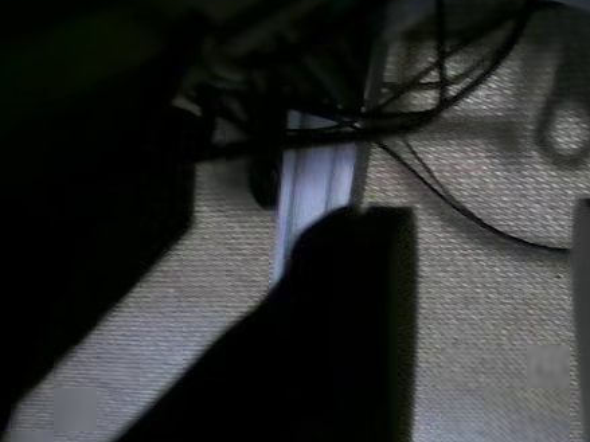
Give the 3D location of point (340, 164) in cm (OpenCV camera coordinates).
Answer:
(4.3, -5.0, 67.5)

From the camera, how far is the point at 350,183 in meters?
0.683

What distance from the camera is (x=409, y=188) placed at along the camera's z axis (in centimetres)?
68.1

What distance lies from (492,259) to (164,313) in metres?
0.363

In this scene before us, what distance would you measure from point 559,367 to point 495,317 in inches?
3.52

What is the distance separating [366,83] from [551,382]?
36.6 centimetres

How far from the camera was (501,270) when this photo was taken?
0.690 meters

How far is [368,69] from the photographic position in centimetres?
61.3

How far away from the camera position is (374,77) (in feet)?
2.048

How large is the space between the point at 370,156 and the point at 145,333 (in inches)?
13.60

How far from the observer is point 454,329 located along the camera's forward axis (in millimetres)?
737

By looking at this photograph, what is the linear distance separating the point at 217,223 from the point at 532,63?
346 mm

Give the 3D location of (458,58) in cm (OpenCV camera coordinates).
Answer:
(13.5, -13.5, 60.5)

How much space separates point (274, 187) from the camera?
0.721m

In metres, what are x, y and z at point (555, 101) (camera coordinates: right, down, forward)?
(0.218, -0.103, 0.600)

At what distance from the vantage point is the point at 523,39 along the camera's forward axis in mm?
588

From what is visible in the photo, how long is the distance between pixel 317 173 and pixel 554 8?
0.824 feet

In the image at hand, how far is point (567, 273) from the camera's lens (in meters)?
0.670
